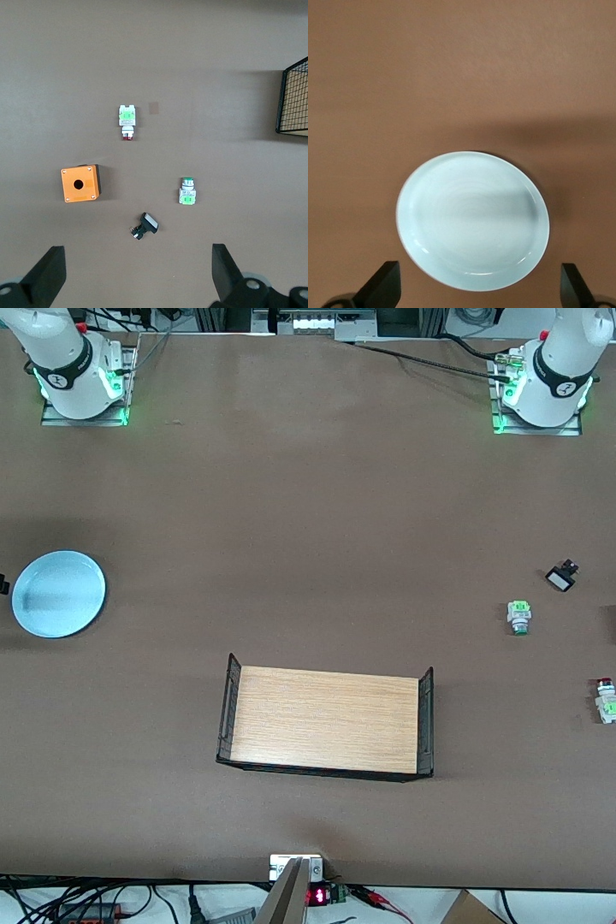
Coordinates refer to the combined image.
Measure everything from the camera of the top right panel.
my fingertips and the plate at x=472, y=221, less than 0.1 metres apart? Nope.
